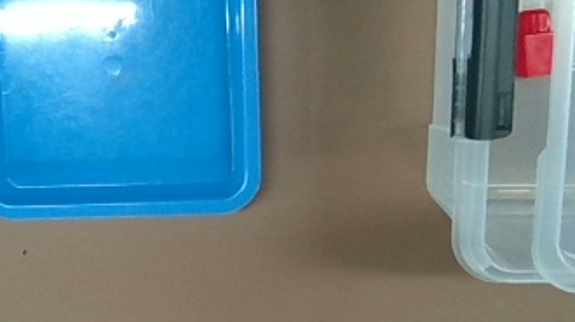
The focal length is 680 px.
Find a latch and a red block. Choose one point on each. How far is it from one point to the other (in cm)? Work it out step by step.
Latch: at (490, 2), depth ≈ 43.8 cm
Red block: at (532, 40), depth ≈ 56.7 cm
Difference in the image plane ≈ 9.2 cm
Depth difference = 56.7 − 43.8 = 12.9 cm
Total distance = √(difference in the image plane² + depth difference²) = √(9.2² + 12.9²) = 15.8 cm
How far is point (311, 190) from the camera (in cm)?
63.5
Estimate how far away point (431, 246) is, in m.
0.640
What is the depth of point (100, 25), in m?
0.618
